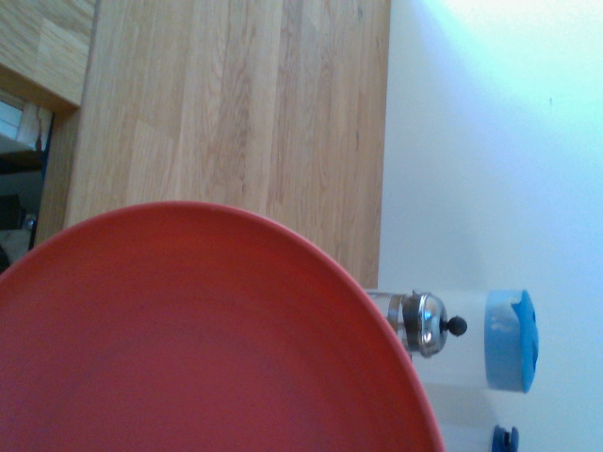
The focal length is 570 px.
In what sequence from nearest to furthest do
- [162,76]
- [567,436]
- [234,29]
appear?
[162,76] → [234,29] → [567,436]

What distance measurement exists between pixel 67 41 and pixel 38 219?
0.397 feet

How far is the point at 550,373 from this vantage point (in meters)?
0.830

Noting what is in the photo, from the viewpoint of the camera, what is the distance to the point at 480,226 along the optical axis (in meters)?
0.926

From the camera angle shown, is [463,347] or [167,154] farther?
[463,347]

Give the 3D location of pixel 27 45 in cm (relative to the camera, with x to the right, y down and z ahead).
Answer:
(-17.1, -10.9, 35.8)

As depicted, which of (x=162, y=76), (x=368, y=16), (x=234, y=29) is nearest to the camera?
(x=162, y=76)

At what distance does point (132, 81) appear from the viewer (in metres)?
0.438

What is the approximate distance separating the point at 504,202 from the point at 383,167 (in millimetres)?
219

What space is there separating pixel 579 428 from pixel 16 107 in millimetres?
792

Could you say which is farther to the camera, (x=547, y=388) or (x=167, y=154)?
(x=547, y=388)

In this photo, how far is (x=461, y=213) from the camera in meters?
0.946

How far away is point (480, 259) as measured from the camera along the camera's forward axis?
914 mm

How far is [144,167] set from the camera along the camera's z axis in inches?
17.61

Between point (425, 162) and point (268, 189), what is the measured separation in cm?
44.8

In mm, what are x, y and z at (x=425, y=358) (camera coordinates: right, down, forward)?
(140, 157, 654)

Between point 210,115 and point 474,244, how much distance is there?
55.1 cm

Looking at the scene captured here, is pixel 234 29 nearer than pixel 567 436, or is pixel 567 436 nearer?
pixel 234 29

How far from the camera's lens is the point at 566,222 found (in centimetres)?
86.6

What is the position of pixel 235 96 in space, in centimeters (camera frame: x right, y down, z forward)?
(-6.8, -12.5, 57.3)

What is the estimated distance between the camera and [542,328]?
849mm

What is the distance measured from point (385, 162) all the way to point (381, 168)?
1.8 cm

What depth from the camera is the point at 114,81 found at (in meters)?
0.421
